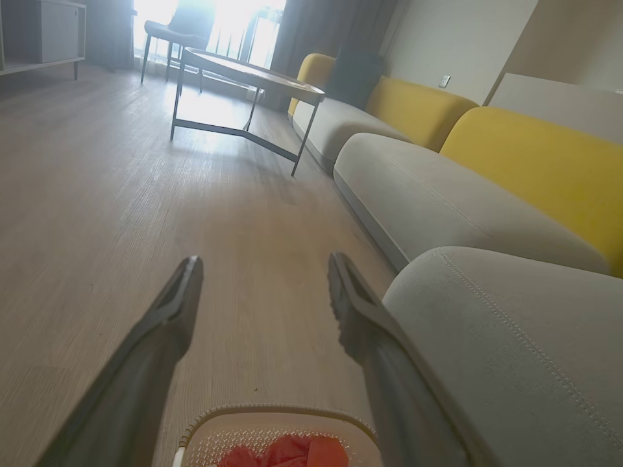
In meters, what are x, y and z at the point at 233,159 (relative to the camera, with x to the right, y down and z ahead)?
(-0.411, -0.391, 1.636)

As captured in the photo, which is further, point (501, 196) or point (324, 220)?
point (324, 220)

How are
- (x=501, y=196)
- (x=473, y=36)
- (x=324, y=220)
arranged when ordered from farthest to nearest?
(x=473, y=36), (x=324, y=220), (x=501, y=196)

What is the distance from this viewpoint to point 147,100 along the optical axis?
6.759ft

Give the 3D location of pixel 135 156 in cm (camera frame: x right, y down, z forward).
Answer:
(-77.2, -33.8, 130.2)

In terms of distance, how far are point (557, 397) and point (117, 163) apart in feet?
4.695

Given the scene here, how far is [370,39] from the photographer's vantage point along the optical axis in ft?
11.175

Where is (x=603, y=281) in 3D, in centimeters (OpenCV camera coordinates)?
(61.6, 10.2, 72.7)

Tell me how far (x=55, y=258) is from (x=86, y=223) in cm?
16.8

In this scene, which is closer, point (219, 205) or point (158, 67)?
point (219, 205)

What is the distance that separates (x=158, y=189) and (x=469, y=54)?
2.460 metres

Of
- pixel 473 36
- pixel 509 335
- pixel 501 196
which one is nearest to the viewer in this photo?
pixel 509 335

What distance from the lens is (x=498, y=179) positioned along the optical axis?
150.5 cm

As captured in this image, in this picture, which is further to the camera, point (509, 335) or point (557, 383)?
point (509, 335)

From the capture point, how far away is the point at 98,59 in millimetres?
2489

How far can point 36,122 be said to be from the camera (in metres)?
1.252

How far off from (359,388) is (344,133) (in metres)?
1.456

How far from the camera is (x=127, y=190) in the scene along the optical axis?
1.055m

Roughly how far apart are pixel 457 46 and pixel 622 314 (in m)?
2.603

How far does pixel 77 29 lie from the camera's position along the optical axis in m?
1.709

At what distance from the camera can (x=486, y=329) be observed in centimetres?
54.5

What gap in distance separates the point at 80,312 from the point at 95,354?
11.4 cm

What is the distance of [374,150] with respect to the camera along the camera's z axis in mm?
1457
